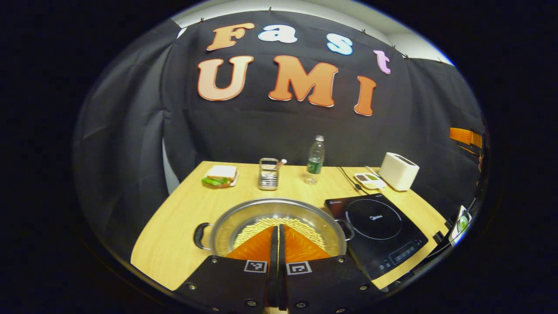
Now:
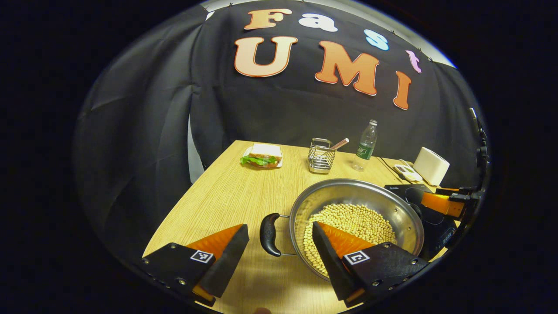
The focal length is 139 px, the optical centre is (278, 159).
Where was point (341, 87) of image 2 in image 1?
[295, 102]
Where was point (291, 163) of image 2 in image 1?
[244, 182]
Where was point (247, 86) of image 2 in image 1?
[210, 110]
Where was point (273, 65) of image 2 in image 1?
[231, 88]
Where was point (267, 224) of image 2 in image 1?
[199, 230]
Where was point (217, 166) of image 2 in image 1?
[183, 186]
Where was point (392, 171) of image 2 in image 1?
[351, 181]
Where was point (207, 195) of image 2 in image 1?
[174, 209]
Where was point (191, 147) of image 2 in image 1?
[167, 167]
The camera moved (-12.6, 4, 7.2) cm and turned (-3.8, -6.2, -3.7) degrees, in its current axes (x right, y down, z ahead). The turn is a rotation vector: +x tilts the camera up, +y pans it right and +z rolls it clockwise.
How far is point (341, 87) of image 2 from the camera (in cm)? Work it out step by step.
In image 1: (295, 102)
Lens distortion: too large to triangulate
Depth ≈ 54.4 cm
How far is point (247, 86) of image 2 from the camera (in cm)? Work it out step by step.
In image 1: (210, 110)
Lens distortion: too large to triangulate
Depth ≈ 58.4 cm
